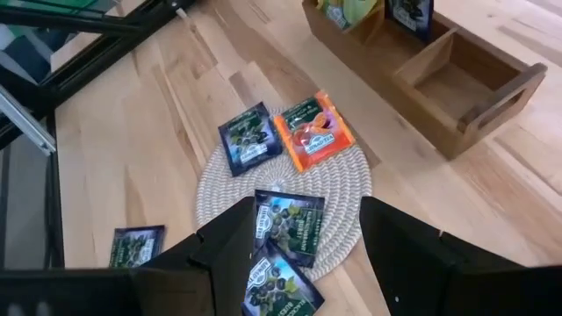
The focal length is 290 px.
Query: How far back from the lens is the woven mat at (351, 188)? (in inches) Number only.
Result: 10.8
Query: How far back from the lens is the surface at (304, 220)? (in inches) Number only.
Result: 10.7
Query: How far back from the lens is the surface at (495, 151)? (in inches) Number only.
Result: 9.8
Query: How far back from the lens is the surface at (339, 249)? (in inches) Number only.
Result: 10.1
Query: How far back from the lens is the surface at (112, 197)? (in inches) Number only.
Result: 15.4
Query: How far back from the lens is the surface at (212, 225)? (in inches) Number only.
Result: 3.1
